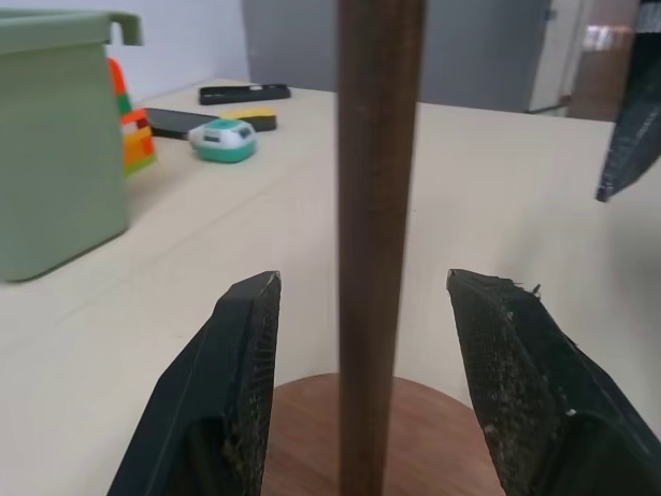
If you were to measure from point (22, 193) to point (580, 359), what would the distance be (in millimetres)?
273

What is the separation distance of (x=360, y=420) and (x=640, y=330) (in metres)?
0.189

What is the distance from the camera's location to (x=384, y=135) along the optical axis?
66mm

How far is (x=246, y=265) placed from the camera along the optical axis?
26.9cm

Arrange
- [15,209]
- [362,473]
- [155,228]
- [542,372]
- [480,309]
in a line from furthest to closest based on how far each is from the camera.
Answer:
[155,228] > [15,209] > [362,473] > [480,309] > [542,372]

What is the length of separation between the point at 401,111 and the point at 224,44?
0.794m

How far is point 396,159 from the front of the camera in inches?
2.65

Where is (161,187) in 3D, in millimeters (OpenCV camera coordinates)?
(-149, -53, 372)

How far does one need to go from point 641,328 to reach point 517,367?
0.629 ft

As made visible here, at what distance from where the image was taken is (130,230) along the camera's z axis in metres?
0.310

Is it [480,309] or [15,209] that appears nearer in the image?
[480,309]

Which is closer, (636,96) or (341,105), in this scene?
(341,105)

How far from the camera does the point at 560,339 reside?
67mm

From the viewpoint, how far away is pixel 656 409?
16.9 centimetres

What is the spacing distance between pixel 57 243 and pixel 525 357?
282 mm

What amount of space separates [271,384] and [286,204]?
0.257m

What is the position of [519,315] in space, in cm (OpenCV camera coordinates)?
(3.3, 1.2, 7.3)

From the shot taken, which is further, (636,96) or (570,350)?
(636,96)

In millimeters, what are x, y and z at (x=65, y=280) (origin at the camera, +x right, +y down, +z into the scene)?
(-165, 20, 262)

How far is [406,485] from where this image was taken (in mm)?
137

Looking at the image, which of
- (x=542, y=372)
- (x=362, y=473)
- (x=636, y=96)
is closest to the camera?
(x=542, y=372)

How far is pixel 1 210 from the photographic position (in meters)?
0.227

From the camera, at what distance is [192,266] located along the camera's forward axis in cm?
27.0
